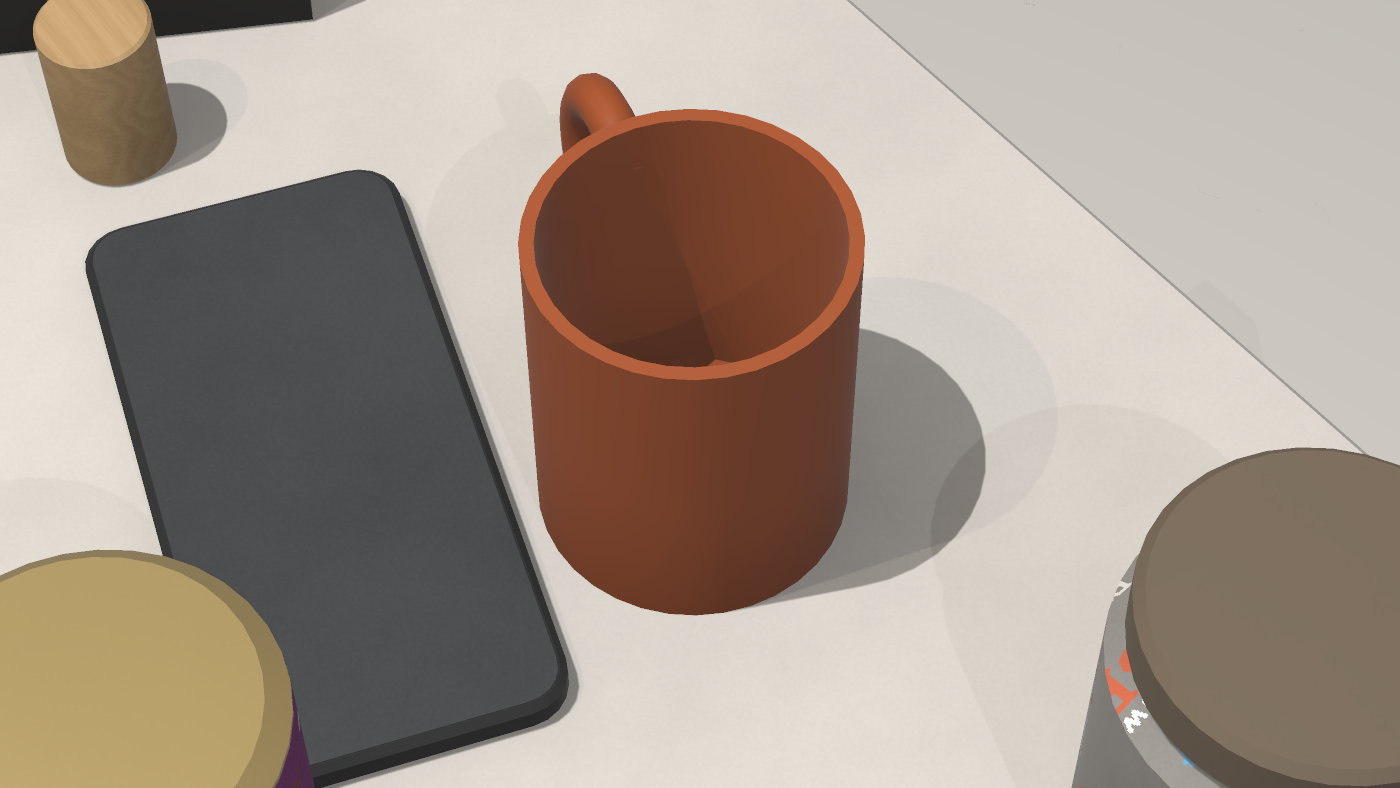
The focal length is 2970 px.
Input: Estimate how far from the lens the point at column 433, row 410 is. Tell me briefly.
Output: The point at column 433, row 410 sits about 64.5 cm away.
Input: Depth check: is the point at column 246, row 781 in front of the cylinder at pixel column 106, row 88 from the camera's point of view?
Output: Yes
Input: Camera-to-phone at pixel column 330, row 465 range? Tell me briefly.
Output: 63.6 cm.
Input: Between the point at column 1361, row 392 and the mug at pixel column 689, row 289, what's closest to the camera? Tell me briefly.
Output: That would be the mug at pixel column 689, row 289.
